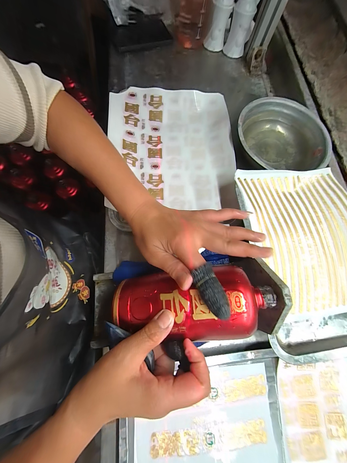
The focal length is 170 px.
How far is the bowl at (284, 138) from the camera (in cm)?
38.1
